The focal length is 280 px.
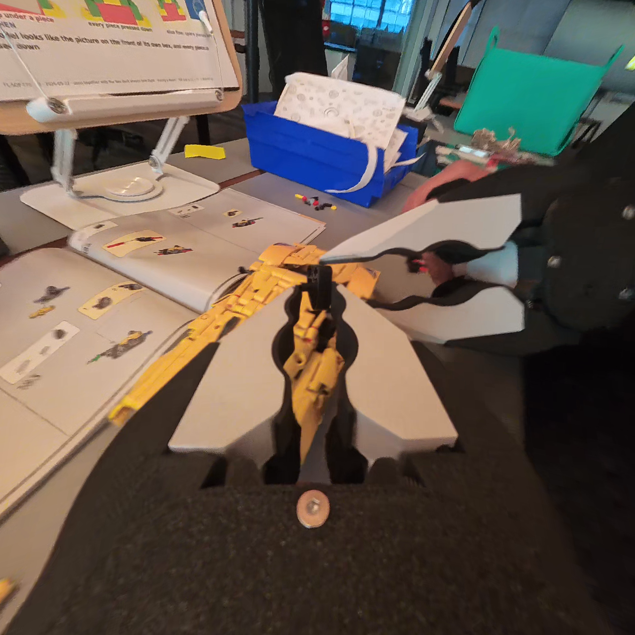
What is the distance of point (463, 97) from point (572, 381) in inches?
129.56

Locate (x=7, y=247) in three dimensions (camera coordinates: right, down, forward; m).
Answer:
(-0.327, -0.074, 0.298)

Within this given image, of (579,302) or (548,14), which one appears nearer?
(579,302)

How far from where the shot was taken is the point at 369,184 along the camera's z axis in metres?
0.47

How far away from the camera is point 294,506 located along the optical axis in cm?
5.1

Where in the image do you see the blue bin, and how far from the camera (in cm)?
[311,155], 49.2 cm

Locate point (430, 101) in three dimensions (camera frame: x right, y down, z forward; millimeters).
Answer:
(1006, -1928, 2463)

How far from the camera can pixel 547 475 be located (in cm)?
19.7

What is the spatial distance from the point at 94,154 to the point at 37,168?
1.180 ft

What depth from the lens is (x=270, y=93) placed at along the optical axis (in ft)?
13.69

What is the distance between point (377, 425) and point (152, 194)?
48.7cm

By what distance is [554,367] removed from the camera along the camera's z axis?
0.26 metres

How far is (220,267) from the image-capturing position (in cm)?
30.7

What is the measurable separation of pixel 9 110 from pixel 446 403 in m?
0.39

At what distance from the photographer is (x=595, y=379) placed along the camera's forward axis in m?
0.26

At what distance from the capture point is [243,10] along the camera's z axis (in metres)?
3.49

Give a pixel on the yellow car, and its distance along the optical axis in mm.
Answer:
[246,304], 208 mm

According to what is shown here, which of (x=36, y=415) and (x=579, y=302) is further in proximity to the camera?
(x=36, y=415)

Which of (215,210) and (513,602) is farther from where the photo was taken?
(215,210)
